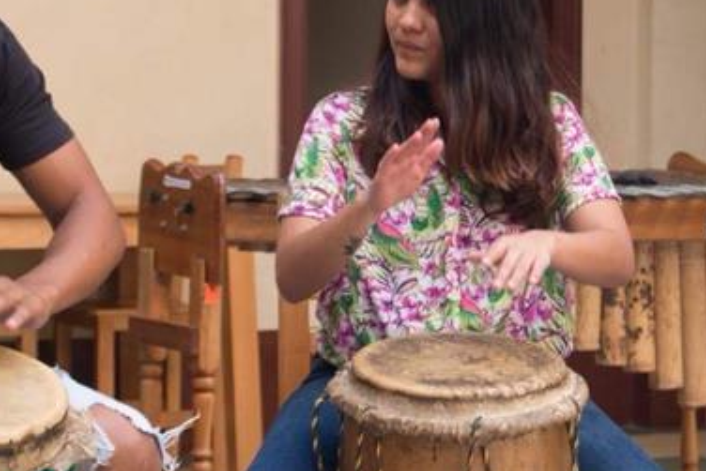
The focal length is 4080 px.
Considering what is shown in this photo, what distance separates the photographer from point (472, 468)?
20.1 feet

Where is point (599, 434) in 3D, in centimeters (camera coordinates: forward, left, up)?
(684, -41, -33)

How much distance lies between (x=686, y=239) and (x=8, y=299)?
378cm

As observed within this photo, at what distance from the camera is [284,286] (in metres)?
7.00

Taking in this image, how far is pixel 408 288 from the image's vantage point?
7.08 m

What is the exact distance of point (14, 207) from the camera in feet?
35.6

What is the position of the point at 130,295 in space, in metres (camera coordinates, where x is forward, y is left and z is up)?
(12.15, 0.66, -0.18)

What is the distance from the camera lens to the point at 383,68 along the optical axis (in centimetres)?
734

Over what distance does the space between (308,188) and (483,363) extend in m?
0.81

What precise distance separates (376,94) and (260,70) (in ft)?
18.8

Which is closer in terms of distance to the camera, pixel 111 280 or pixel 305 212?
pixel 305 212

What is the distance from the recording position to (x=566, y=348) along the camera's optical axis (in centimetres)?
731

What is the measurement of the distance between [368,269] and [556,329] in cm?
40

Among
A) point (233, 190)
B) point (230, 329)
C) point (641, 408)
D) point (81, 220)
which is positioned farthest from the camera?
point (641, 408)

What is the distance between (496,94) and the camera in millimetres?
7203

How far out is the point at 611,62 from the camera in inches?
570

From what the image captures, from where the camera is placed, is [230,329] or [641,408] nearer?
[230,329]

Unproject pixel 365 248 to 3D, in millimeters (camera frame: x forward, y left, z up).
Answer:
(7082, -21, -23)

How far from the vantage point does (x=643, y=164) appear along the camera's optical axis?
14594mm

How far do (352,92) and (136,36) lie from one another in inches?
208

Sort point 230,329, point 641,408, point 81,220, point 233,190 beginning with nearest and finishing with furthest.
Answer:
point 81,220 < point 233,190 < point 230,329 < point 641,408

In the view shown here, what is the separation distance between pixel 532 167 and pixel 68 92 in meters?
5.37
